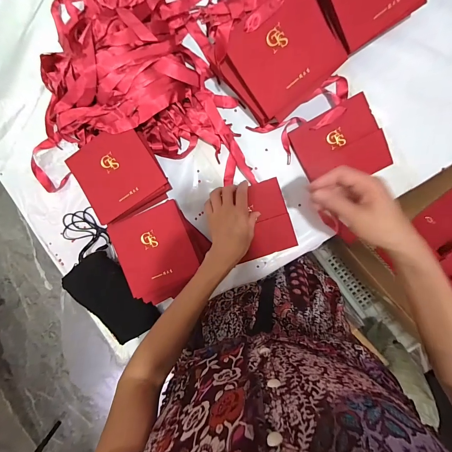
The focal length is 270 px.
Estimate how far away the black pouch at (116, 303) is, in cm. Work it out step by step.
Edges: (78, 263), (146, 331)
Real size ≈ 20.3 cm
Apparent size = sqrt((146 - 78)^2 + (331 - 263)^2) = 96 px
Depth = focal length * real size / apparent size = 270 * 20.3 / 96 = 57.1 cm
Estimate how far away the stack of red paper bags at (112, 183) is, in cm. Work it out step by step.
Edges: (98, 135), (141, 211)
Real size ≈ 16.6 cm
Apparent size = sqrt((141 - 98)^2 + (211 - 135)^2) = 87 px
Depth = focal length * real size / apparent size = 270 * 16.6 / 87 = 51.5 cm
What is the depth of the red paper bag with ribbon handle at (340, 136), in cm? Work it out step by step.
Edges: (303, 169), (382, 129)
Real size ≈ 15.9 cm
Apparent size = sqrt((382 - 303)^2 + (169 - 129)^2) = 89 px
Depth = focal length * real size / apparent size = 270 * 15.9 / 89 = 48.2 cm
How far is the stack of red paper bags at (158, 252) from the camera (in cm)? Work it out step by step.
Edges: (125, 275), (208, 240)
Real size ≈ 17.4 cm
Apparent size = sqrt((208 - 125)^2 + (275 - 240)^2) = 90 px
Depth = focal length * real size / apparent size = 270 * 17.4 / 90 = 52.2 cm
